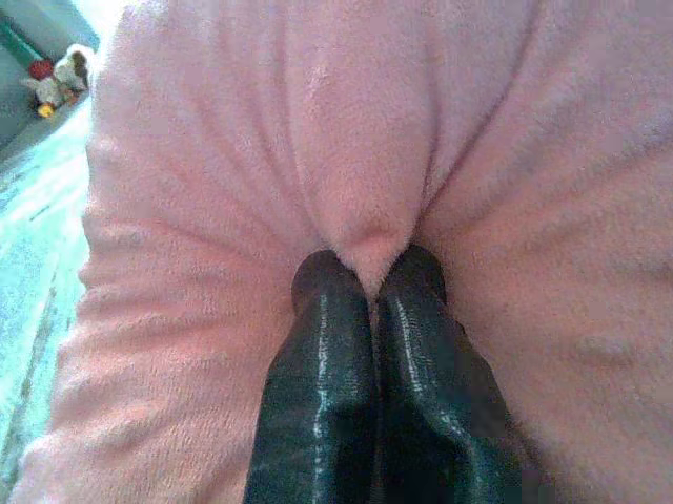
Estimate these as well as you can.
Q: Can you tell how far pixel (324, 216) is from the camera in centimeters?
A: Around 9.5 cm.
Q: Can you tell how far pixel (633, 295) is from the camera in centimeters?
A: Around 7.2 cm.
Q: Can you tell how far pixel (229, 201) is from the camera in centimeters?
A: Around 10.6 cm.
